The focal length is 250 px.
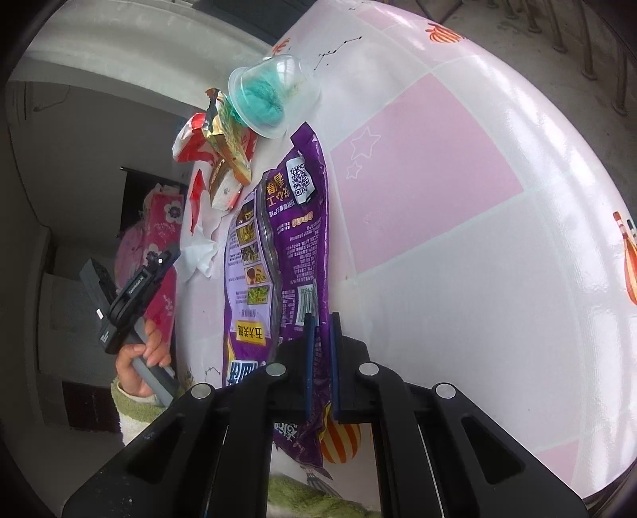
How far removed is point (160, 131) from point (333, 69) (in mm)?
1888

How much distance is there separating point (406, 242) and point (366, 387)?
80 millimetres

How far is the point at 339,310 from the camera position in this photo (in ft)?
0.507

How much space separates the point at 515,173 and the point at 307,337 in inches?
5.01

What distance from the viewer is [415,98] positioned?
133mm

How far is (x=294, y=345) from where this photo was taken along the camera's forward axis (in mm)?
100

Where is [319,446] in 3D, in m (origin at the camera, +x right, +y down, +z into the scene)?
(-0.003, 0.111, 0.117)

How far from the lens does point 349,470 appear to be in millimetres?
118

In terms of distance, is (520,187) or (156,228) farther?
(156,228)

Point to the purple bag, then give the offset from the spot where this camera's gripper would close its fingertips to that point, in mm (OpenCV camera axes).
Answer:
[279,246], offset (-33, -47, 39)

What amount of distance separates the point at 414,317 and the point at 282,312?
0.084m

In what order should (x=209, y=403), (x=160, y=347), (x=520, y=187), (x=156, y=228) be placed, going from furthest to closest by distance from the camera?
(x=156, y=228)
(x=160, y=347)
(x=520, y=187)
(x=209, y=403)

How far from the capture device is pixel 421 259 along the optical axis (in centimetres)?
12.0

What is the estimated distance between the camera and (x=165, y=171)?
1801 mm

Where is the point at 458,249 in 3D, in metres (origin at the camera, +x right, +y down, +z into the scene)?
(0.064, -0.006, 0.105)

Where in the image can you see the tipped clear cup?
[275,95]

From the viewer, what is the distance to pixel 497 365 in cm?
8.0

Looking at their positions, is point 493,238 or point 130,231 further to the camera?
point 130,231

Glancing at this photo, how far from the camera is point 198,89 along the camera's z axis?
2.043 ft
